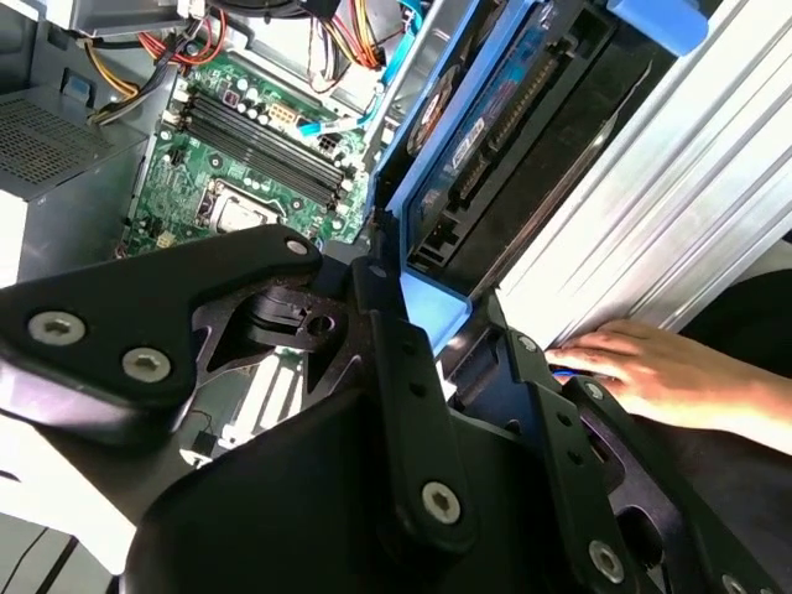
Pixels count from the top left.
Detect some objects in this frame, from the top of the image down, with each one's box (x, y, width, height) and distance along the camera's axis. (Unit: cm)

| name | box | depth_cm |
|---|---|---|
| orange wire bundle | [319, 0, 65, 69] | 31.9 |
| orange wire bundle | [139, 11, 87, 56] | 33.2 |
| green motherboard | [119, 54, 249, 203] | 41.7 |
| black RAM slot | [188, 95, 155, 88] | 39.9 |
| black RAM slot | [186, 121, 149, 86] | 41.1 |

